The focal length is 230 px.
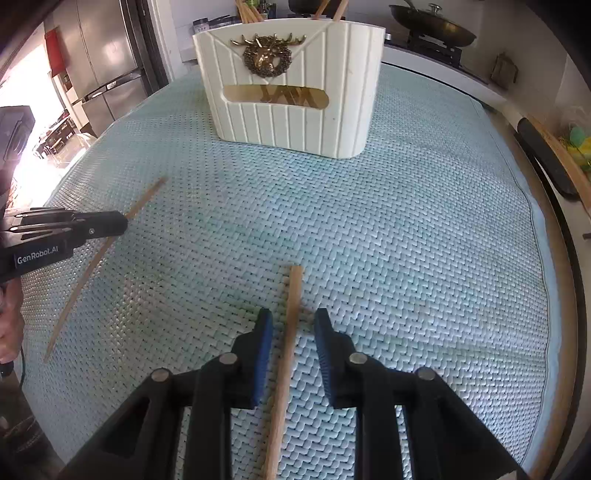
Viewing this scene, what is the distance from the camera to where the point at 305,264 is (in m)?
0.142

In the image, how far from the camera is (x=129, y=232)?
16.2 cm

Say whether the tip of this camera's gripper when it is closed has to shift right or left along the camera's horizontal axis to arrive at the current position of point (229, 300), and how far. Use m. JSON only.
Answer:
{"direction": "left", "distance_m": 0.039}

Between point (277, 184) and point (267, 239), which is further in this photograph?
point (277, 184)

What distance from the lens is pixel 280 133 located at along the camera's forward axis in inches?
7.14

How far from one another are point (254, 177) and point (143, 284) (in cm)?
12.2

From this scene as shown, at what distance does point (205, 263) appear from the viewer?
144 mm

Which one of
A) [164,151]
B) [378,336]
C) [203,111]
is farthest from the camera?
[203,111]

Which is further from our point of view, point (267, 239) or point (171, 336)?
point (267, 239)

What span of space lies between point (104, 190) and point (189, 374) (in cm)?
25.8

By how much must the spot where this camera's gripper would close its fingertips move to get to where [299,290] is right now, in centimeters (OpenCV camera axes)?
(0.3, -1.6, 0.4)

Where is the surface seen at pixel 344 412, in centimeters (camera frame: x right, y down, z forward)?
(2.8, 8.5, 9.9)

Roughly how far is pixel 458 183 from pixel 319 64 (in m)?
0.173

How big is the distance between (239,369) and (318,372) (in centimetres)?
5.6

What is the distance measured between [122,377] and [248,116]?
0.232 meters

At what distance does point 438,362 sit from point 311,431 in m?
0.085

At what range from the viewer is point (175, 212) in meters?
0.167

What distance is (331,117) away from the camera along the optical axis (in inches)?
6.00

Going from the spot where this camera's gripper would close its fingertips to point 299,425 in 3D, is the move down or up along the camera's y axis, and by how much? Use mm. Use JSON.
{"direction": "down", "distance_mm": 54}

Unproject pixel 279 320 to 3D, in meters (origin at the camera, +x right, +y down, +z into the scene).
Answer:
(-0.007, 0.037, 0.126)

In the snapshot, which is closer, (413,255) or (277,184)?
(413,255)

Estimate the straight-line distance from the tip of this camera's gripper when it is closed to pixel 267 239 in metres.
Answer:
0.055

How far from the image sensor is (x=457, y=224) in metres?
0.154

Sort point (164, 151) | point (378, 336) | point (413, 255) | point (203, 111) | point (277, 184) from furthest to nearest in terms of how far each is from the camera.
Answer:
point (203, 111) → point (164, 151) → point (277, 184) → point (413, 255) → point (378, 336)

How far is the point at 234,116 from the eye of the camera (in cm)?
17.9

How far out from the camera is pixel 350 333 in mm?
120

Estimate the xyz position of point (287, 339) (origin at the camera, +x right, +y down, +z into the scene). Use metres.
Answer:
(-0.003, 0.047, 0.120)
